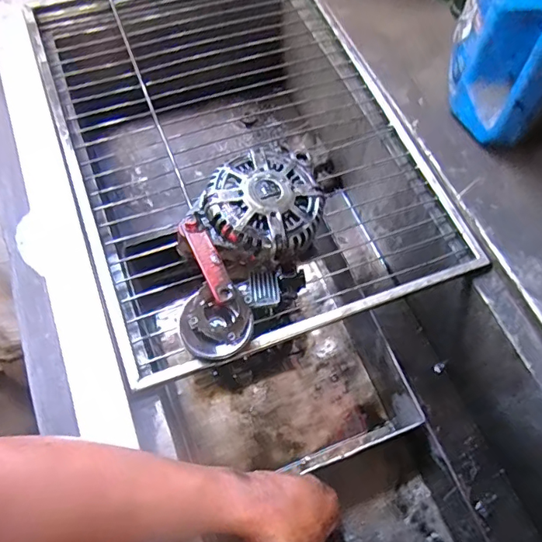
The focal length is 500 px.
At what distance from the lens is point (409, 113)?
0.671 m

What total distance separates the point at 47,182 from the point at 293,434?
0.600m

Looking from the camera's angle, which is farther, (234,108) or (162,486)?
(234,108)

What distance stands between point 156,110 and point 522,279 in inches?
19.70

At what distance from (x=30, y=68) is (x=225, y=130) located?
0.335 meters

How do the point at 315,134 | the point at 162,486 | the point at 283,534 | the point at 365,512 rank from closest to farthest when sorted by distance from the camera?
the point at 162,486, the point at 283,534, the point at 365,512, the point at 315,134

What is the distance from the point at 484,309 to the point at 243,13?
55.2 cm

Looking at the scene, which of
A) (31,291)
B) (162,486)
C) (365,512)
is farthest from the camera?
(365,512)

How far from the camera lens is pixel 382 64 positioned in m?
0.717

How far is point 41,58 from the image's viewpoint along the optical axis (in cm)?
67.5

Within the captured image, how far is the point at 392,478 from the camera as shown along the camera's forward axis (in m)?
0.624

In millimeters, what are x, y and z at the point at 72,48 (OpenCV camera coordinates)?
(-276, -309, 692)

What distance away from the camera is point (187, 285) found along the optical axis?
55.4 centimetres

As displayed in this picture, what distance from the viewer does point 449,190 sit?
0.617 meters

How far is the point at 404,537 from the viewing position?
0.600 meters

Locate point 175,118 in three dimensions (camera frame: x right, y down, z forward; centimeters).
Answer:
(-12.8, -20.5, 66.8)

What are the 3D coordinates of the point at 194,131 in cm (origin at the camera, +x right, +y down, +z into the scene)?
(-10.2, -18.5, 66.2)

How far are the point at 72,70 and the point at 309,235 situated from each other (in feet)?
1.350

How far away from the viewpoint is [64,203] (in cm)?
89.2

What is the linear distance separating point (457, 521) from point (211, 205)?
477 mm

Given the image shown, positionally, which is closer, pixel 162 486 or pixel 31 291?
pixel 162 486

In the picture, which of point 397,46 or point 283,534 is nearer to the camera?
point 283,534

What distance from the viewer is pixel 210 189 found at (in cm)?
53.7
